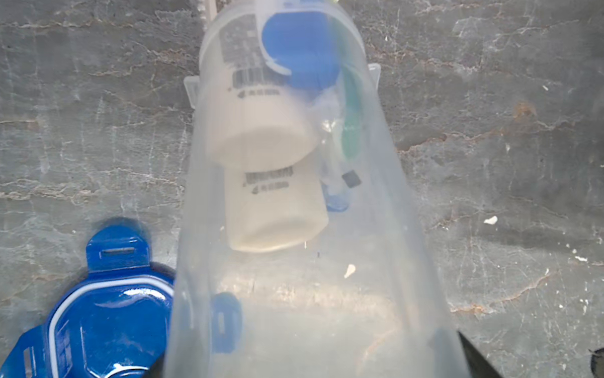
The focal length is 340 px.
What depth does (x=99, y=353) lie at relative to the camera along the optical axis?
22.0cm

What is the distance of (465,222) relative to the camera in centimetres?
25.4

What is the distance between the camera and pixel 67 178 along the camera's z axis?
20.1cm

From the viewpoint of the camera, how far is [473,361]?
8.0cm

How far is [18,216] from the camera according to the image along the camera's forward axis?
0.200 m

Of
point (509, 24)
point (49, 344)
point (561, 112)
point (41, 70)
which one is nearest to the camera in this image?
point (41, 70)

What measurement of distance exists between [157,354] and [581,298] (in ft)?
1.104

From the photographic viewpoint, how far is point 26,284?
0.683 feet

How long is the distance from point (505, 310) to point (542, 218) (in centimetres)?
7.6

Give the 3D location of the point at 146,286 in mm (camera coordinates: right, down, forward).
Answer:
(-92, 53, 213)

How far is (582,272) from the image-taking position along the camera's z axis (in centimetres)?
28.3

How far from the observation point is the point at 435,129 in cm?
23.6

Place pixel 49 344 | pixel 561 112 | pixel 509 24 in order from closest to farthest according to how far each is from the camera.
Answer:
pixel 49 344 → pixel 509 24 → pixel 561 112

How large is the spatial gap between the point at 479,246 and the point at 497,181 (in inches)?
1.94

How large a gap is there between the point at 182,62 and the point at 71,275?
13.5cm

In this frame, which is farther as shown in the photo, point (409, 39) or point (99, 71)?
point (409, 39)

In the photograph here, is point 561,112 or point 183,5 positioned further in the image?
point 561,112

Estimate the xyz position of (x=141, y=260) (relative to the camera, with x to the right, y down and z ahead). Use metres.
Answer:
(-0.097, 0.039, 0.214)

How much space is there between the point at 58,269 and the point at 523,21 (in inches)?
13.69

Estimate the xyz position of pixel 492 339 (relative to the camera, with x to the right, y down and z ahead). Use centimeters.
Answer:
(15.4, 11.2, 27.7)

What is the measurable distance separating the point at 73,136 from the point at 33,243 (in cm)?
6.2

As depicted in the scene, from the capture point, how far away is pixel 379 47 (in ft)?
0.715

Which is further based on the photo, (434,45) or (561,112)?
(561,112)
